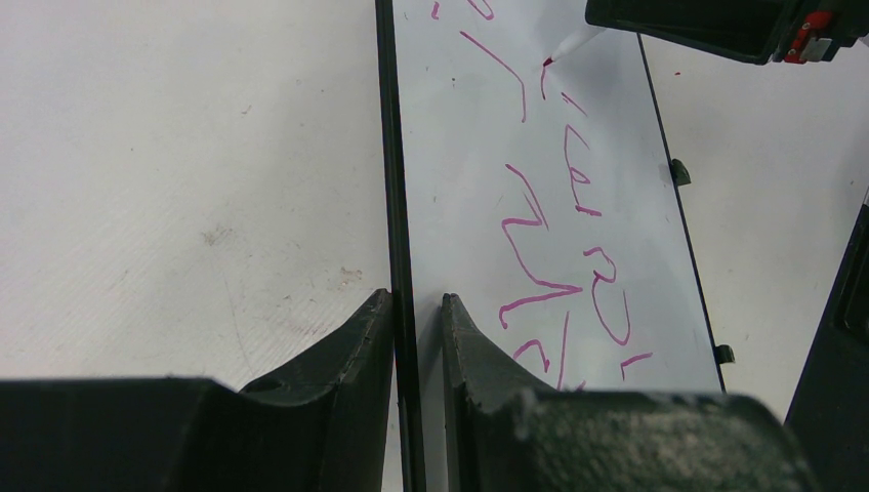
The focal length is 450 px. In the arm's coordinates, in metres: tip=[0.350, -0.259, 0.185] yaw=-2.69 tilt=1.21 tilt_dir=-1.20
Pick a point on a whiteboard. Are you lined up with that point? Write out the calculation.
Whiteboard: at (547, 228)
Spot straight below the gripper: (416, 302)
Gap right in the image ≈ 0.066 m
Gap up in the image ≈ 0.044 m
Image right, in the arm's axes = (cos(yaw), sin(yaw)) = (cos(-2.69), sin(-2.69)) = (-0.900, -0.436)
Image up, in the arm's axes = (-sin(yaw), cos(yaw)) = (0.436, -0.900)
Move = gap right × image right + gap up × image up = 0.066 × (-0.900, -0.436) + 0.044 × (0.436, -0.900) = (-0.040, -0.068) m
Target = tip + move = (0.350, -0.259) + (-0.040, -0.068) = (0.310, -0.327) m
Distance to move = √((-0.040)² + (-0.068)²) = 0.079 m
Lined up (within 0.02 m)? 0.079 ≥ 0.02, so no
